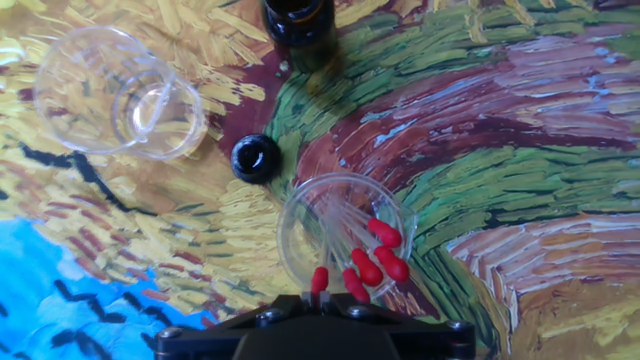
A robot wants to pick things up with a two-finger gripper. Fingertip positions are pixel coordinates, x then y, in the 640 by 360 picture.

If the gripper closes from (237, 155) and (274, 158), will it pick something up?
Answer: No

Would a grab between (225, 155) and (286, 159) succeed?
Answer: Yes

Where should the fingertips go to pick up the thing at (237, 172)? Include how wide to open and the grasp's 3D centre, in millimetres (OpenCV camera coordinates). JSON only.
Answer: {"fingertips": [[244, 194], [269, 123]], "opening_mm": 66, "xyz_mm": [-58, -14, 396]}

